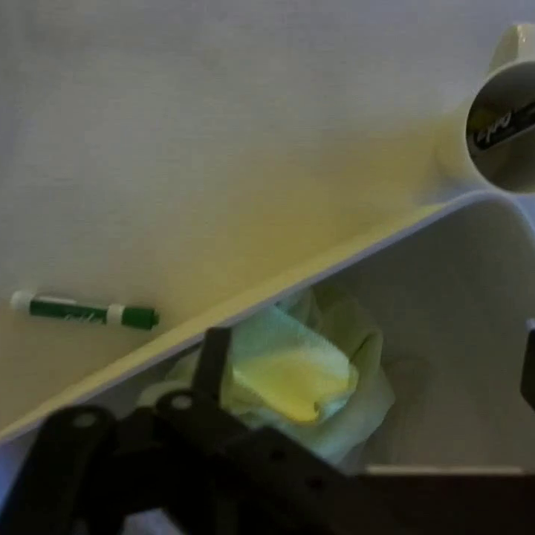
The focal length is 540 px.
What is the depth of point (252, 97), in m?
0.438
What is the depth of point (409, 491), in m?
0.091
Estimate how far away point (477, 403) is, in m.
0.463
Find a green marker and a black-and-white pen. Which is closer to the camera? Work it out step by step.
Green marker: at (78, 309), depth ≈ 45.9 cm
Black-and-white pen: at (531, 114), depth ≈ 35.5 cm
Comparison: 35.5 < 45.9
Answer: black-and-white pen
